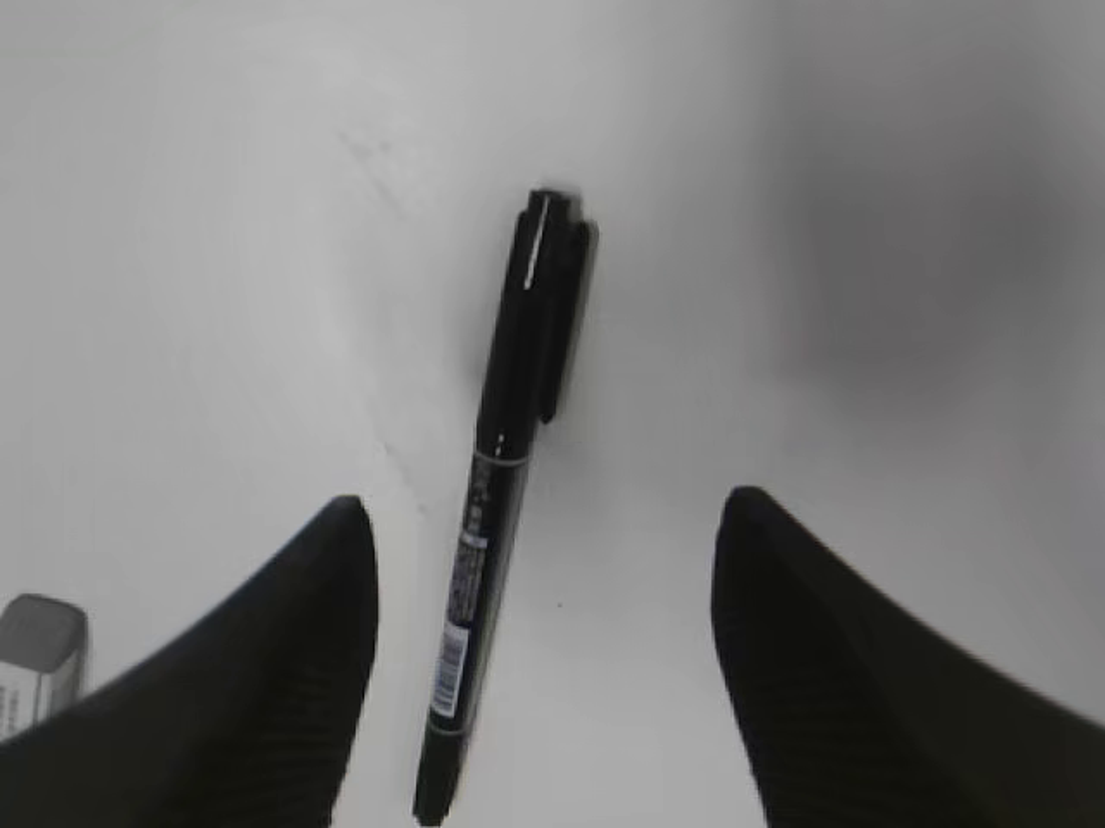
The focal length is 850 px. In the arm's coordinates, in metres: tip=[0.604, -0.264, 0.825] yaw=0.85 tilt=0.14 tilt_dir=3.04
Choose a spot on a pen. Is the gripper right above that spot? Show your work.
Pen: at (539, 306)
Spot straight below the gripper: (562, 440)
Error right in the picture: about -0.003 m
Error up in the picture: about 0.029 m
Picture right, in the arm's axes = (cos(yaw), sin(yaw)) = (cos(0.85), sin(0.85)) = (0.660, 0.751)
Picture up, in the arm's axes = (-sin(yaw), cos(yaw)) = (-0.751, 0.660)
Move = error right * picture right + error up * picture up = -0.003 * (0.660, 0.751) + 0.029 * (-0.751, 0.660) = (-0.024, 0.017) m
New position = tip + move = (0.604, -0.264) + (-0.024, 0.017) = (0.580, -0.247) m
Length of the move = sqrt((-0.024)^2 + 0.017^2) = 0.029 m
Lined up (within 0.02 m)? 0.029 >= 0.02, so no
